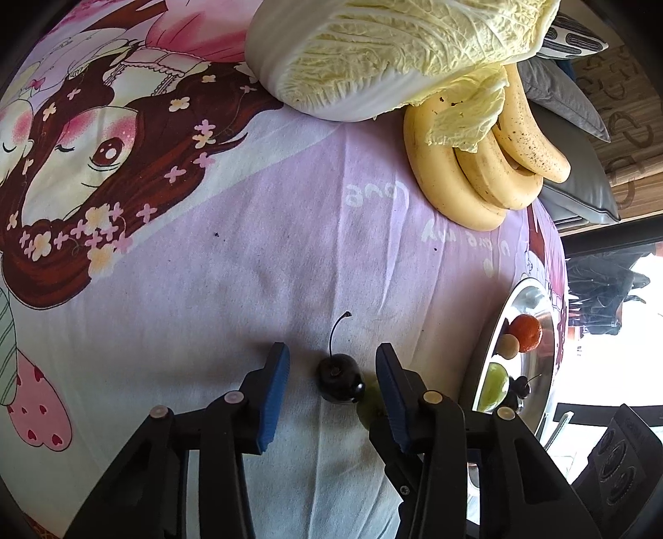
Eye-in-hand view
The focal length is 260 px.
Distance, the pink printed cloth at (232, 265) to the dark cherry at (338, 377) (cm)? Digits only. 7.4
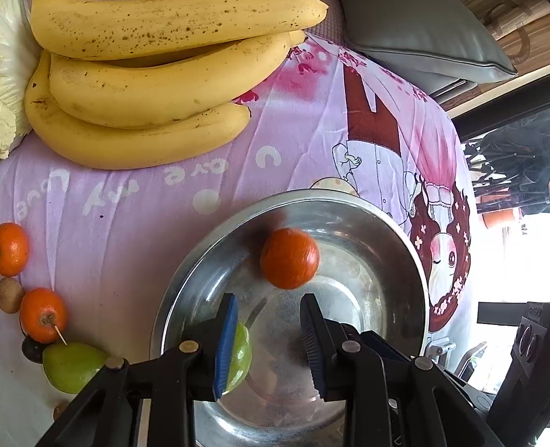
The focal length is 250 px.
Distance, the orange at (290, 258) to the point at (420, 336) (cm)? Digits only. 16.2
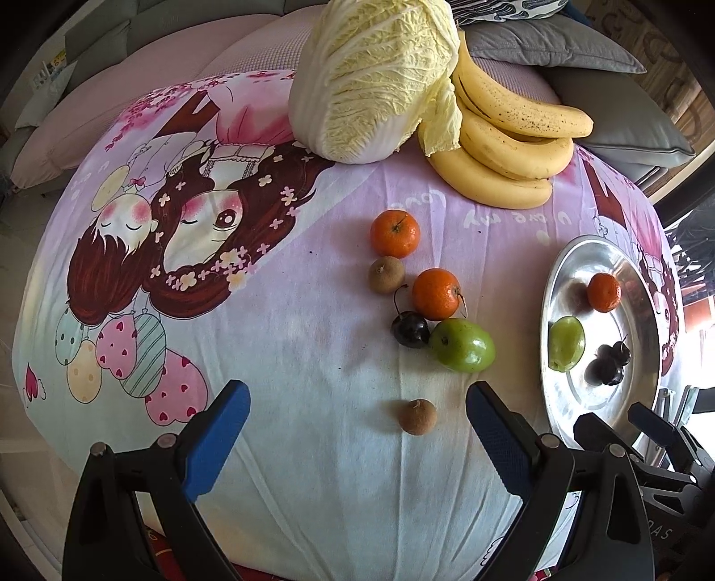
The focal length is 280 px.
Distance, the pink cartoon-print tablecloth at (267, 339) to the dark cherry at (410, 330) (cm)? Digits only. 10.2
